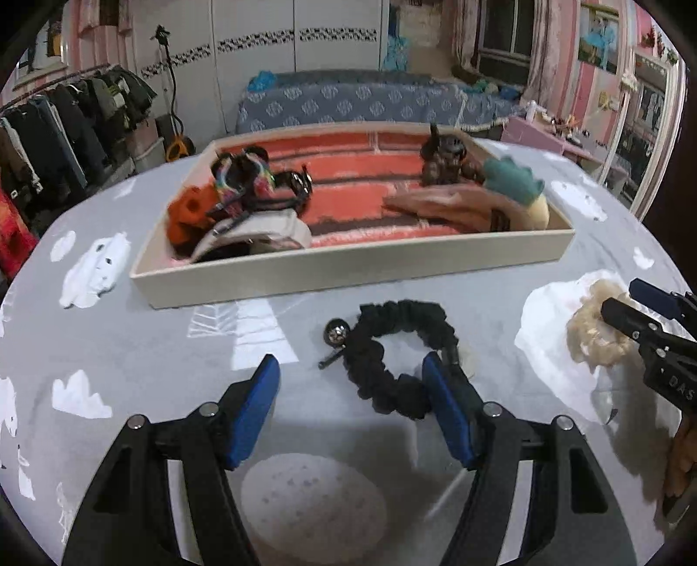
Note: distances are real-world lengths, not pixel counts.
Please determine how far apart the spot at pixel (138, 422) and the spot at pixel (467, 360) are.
~5.9 in.

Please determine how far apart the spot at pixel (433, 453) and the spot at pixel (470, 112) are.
~70.8 in.

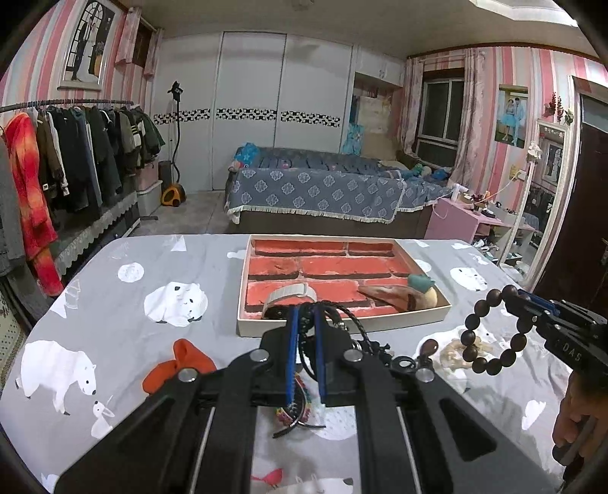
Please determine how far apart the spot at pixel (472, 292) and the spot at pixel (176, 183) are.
~135.2 in.

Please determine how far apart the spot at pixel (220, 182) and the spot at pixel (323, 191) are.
~89.5 in.

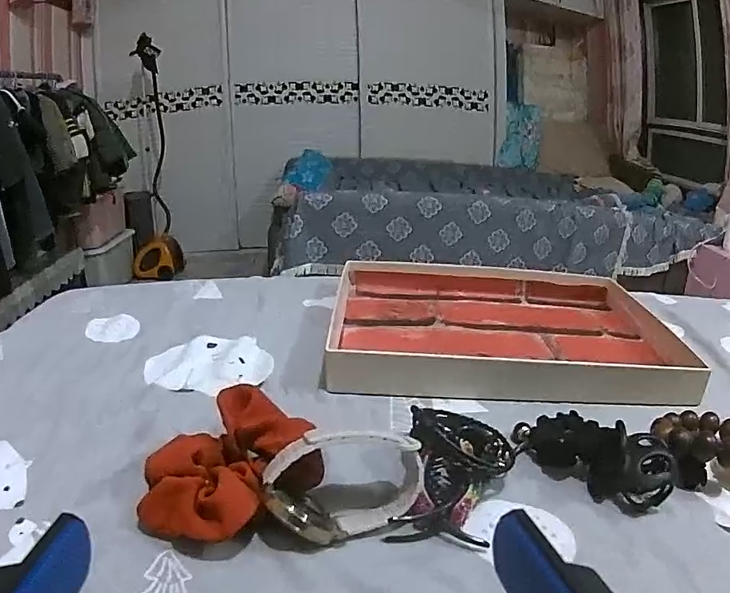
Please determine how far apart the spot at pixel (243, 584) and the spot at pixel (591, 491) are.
~8.0 in.

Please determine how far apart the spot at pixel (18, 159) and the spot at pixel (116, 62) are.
~82.6 in.

